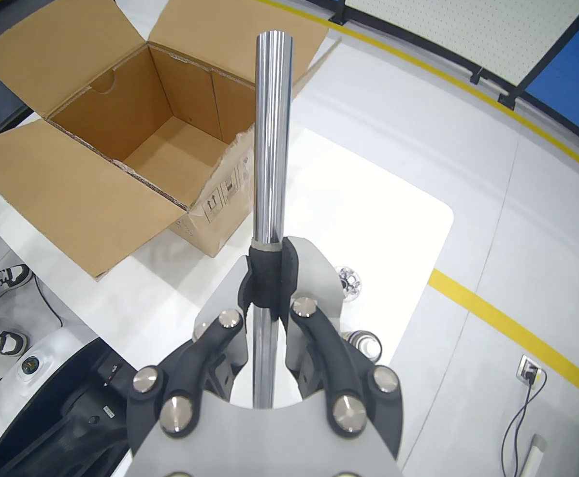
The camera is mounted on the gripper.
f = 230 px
Q1. Kindly provide the distance between the chrome rod @ [272, 133] and the point at [518, 278].
A1. 161.7cm

Q2. Looking at this photo, is the chrome rod @ [272, 133] farther from the camera than the point at [85, 103]? Write 1 for yes and 0 for no.
A2. 0

Q3. What is the depth value of the point at [94, 379]?
A3. 64.4cm

Q4. Tell me the distance between the camera and the point at [517, 322].
A4. 107.5cm

Q5. camera to the point at [446, 112] distance pls
A5. 165.3cm

Q6. From the camera, how far is the point at [376, 124]?
A6. 151.7cm

Q7. Camera distance of the point at [518, 278]?
A7. 118.2cm

